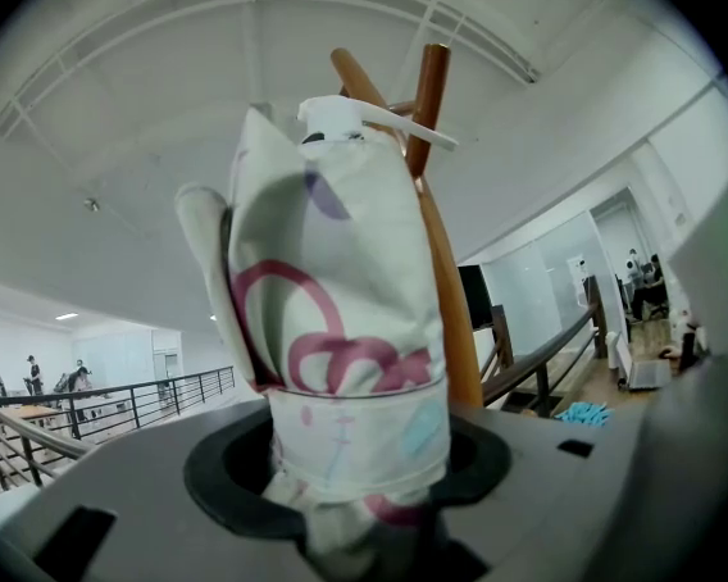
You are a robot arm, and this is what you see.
What's the distance from my viewpoint to the spot at (465, 264)? No need to be exact. Use a full sentence.
Answer:
From the lens, the spot at (465, 264) is about 4.3 m away.
What's the distance from my viewpoint to the spot at (506, 307)? No need to be exact. Use a full sentence.
Answer:
From the lens, the spot at (506, 307) is about 4.3 m away.
What's the distance from my viewpoint to the spot at (182, 181)? No need to be exact. Use a full sentence.
Answer:
From the lens, the spot at (182, 181) is about 1.8 m away.
What's the distance from my viewpoint to the spot at (474, 176)? No need to be exact. Use a full sentence.
Answer:
From the lens, the spot at (474, 176) is about 2.6 m away.
What's the distance from my viewpoint to the spot at (464, 153)? No need to be exact. Use a full sentence.
Answer:
From the lens, the spot at (464, 153) is about 2.6 m away.
What's the distance from my viewpoint to the spot at (458, 150)? No need to be exact. Use a full sentence.
Answer:
From the lens, the spot at (458, 150) is about 2.7 m away.
Can you tell if the spot at (183, 176) is more than 3.9 m away from the camera? Write 1 for yes and 0 for no.
Answer:
0
What distance is there between the spot at (458, 150) and the spot at (183, 176)? No need to be exact. Use a full sentence.
Answer:
A straight line from the spot at (458, 150) to the spot at (183, 176) would be 4.1 m long.
